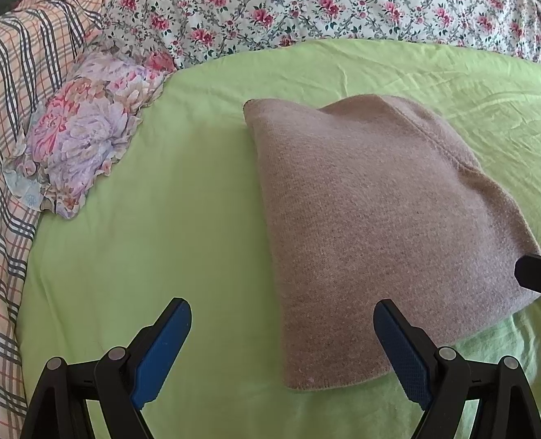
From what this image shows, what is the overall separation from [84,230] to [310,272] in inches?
13.31

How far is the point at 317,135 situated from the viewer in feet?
0.723

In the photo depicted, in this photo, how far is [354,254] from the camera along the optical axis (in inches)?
5.93

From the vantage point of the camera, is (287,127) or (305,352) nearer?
(305,352)

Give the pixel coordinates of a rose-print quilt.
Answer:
(328, 2)

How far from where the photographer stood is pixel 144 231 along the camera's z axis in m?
0.272

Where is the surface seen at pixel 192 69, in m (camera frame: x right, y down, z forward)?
(-0.185, -0.350, 0.493)

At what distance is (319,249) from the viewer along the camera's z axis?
15.5 centimetres

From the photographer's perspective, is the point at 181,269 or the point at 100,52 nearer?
the point at 181,269

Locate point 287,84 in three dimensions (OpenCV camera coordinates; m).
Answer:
(0.028, -0.244, 0.407)

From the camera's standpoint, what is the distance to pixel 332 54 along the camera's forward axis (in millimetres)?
423

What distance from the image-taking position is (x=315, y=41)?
0.445m

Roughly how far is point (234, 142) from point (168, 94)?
0.280 metres

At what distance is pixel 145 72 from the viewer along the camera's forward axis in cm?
47.5

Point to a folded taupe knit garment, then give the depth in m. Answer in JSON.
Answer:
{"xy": [373, 219], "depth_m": 0.160}

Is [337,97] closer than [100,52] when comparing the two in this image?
Yes

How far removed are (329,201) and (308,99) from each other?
0.279 meters

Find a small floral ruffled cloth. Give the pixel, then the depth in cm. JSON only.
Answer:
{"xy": [82, 149], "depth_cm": 36.6}

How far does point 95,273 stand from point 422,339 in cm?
31.9

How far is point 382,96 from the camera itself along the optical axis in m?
0.263

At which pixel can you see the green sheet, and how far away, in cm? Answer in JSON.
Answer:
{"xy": [156, 251], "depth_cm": 24.9}
